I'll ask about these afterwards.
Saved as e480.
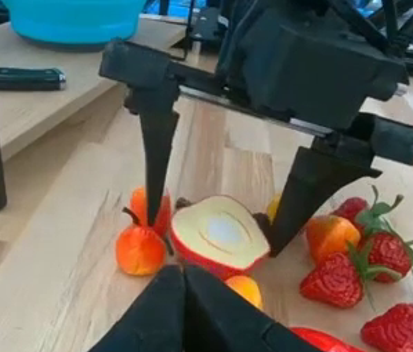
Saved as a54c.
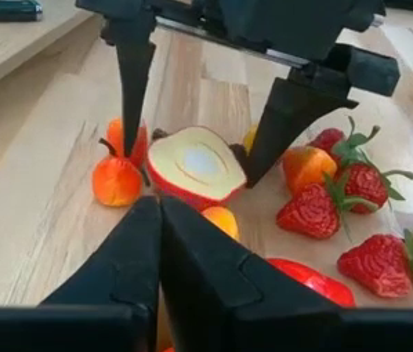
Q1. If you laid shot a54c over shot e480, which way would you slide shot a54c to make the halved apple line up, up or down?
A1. Down.

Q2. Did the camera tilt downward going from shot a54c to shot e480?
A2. No.

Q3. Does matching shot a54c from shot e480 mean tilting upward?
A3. No.

